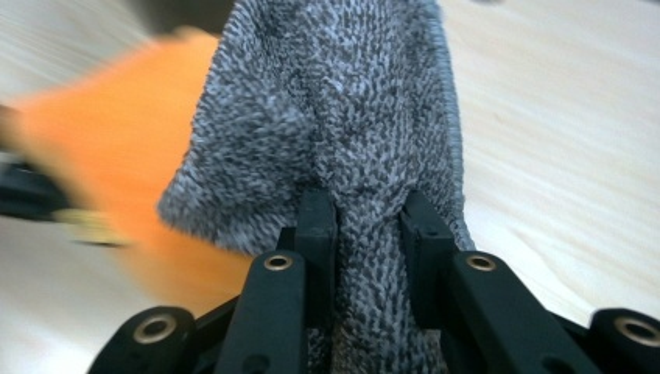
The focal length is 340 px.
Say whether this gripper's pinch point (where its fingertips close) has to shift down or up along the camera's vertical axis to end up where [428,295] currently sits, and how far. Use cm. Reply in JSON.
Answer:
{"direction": "down", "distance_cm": 1.8}

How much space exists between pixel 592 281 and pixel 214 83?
0.23 metres

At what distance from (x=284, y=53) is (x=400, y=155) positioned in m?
0.04

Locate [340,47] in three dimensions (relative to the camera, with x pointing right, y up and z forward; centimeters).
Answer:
(0.3, 3.9, 9.4)

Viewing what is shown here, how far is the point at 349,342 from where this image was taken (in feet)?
0.26

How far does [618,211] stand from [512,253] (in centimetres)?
8.5

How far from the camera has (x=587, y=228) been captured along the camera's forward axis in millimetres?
211

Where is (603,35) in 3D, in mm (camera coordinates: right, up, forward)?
(256, 142, 314)

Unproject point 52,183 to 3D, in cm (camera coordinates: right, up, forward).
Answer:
(-9.3, 0.1, 11.3)

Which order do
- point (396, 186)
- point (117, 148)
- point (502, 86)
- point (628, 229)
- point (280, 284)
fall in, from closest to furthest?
point (280, 284) → point (396, 186) → point (117, 148) → point (628, 229) → point (502, 86)

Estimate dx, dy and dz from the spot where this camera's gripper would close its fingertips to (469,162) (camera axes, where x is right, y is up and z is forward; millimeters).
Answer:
(87, 23, 120)

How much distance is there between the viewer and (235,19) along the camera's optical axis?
9.6cm

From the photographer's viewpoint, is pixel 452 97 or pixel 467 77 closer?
pixel 452 97

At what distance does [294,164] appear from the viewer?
0.10 metres

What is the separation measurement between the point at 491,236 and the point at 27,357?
0.827ft

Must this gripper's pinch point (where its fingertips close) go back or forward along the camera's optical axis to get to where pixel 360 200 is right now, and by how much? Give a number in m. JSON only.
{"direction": "back", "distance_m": 0.023}

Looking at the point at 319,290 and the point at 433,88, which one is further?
the point at 433,88

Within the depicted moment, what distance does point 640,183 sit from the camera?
23.0 centimetres

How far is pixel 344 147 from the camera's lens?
0.300 ft

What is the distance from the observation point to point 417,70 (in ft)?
0.36

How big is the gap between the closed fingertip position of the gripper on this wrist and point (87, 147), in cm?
10.3

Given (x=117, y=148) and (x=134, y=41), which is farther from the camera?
(x=134, y=41)

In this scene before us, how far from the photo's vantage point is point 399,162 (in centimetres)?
9.1

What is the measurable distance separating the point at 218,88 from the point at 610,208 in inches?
9.92

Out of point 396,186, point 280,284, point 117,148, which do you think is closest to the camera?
point 280,284

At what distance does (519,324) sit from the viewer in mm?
52

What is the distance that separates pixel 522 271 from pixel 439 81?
0.14 m
